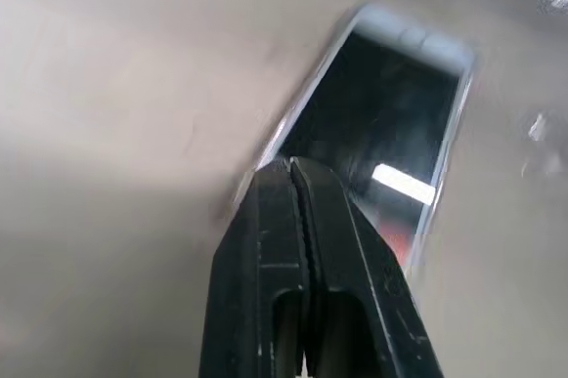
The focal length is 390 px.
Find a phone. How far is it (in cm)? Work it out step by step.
Pixel: (375, 114)
Endpoints: (309, 79), (446, 164)
Size in the image = √((446 - 309)² + (164 - 79)²) = 161 px
Real size ≈ 5.8 cm
Distance = focal length · real size / size in the image = 390 · 5.8 / 161 = 14.0 cm
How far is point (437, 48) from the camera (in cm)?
16.5
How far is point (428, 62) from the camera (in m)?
0.160
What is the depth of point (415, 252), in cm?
11.4
